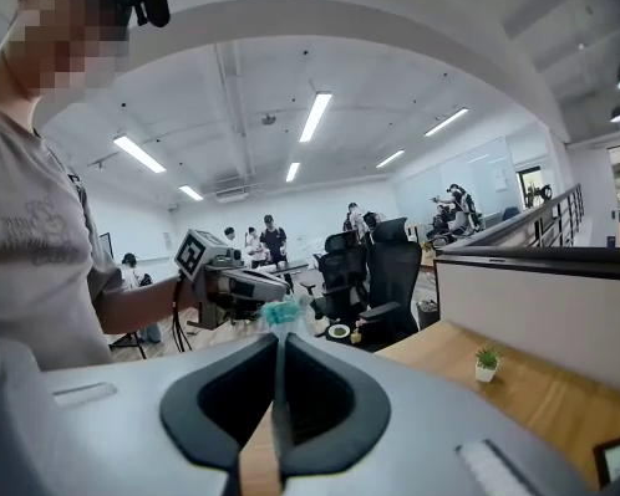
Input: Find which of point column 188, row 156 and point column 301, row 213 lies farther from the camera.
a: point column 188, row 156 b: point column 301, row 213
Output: b
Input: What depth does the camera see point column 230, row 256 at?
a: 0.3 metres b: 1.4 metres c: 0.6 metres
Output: a
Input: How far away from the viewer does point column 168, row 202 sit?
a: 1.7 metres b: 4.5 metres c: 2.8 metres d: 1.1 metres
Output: b
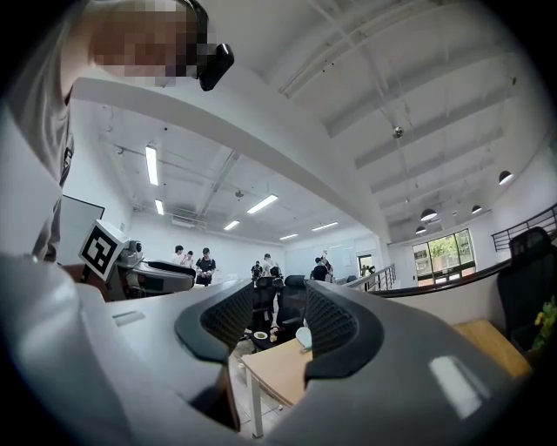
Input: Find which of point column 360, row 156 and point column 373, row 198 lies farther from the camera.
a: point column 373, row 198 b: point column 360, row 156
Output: a
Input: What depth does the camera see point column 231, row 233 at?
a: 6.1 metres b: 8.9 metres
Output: a
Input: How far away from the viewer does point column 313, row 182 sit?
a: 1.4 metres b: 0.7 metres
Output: a
